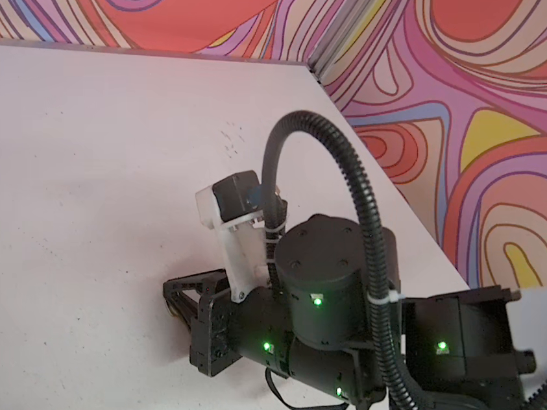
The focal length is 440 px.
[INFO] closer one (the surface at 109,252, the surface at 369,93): surface at 109,252
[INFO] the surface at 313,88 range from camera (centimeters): 88.3
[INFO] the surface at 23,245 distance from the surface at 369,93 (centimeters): 72.6
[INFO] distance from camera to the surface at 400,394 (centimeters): 26.5
